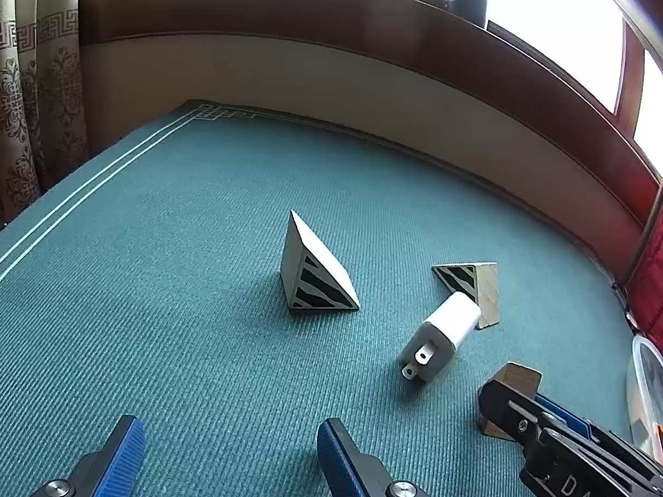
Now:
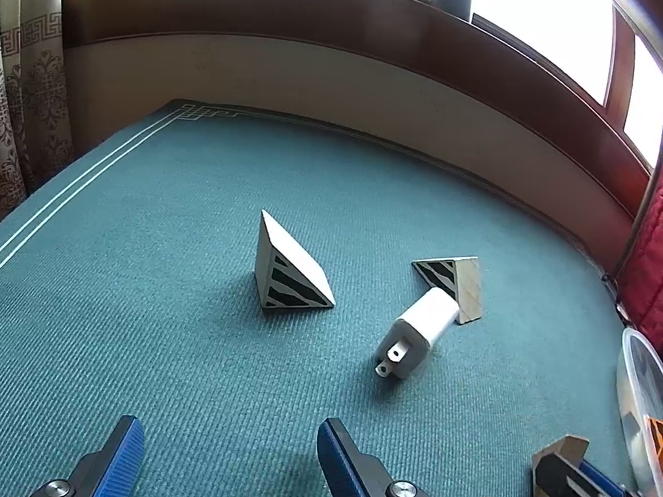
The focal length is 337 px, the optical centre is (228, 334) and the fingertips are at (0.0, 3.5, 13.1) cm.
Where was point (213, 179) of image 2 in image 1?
[234, 179]
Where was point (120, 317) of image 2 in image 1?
[145, 314]
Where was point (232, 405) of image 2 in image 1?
[261, 405]
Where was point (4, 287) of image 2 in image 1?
[21, 282]
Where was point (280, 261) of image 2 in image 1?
[310, 262]
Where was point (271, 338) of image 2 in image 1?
[298, 339]
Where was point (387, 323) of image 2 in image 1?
[411, 326]
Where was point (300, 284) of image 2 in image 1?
[328, 285]
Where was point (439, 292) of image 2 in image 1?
[462, 297]
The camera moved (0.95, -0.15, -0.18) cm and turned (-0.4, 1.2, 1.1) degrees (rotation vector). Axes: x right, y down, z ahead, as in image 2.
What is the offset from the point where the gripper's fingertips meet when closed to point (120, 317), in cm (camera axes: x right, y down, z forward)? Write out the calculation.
In image 1: (145, 314)
Lens distortion: too large to triangulate
Depth: about 16.3 cm
Right of the camera: about -5.4 cm
Down from the camera: about -0.8 cm
Offset = (right, down, depth) - fingertips = (-5.4, -0.8, 16.3) - (0.0, 3.5, 13.1) = (-5.4, -4.3, 3.2) cm
Is that point where the fingertips would close? no
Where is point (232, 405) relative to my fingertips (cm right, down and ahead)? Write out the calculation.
In image 1: (261, 405)
Lens distortion: small
Without the rotation = (261, 405) rotated by (0.4, -1.2, -1.1) degrees = (255, 402)
Parallax in x = 255 - 232 = 23 px
Pixels from centre = 255 - 228 = 27 px
Depth = (focal length * move right - pixels from centre * move ahead) / parallax = (337 * 0.95 - 27 * (-0.18)) / 23 = (320.15 - (-4.86)) / 23 = 325.01 / 23 = 14.1 cm
Right of the camera = (x - centre x) * depth / focal length = (232 - 228) * 14.1 / 337 = 0.2 cm
Down from the camera = (y - centre y) * depth / focal length = (405 - 334) * 14.1 / 337 = 3.0 cm
Offset = (right, down, depth) - fingertips = (0.2, 3.0, 14.1) - (0.0, 3.5, 13.1) = (0.2, -0.5, 1.0) cm
Is that point where the fingertips would close? maybe
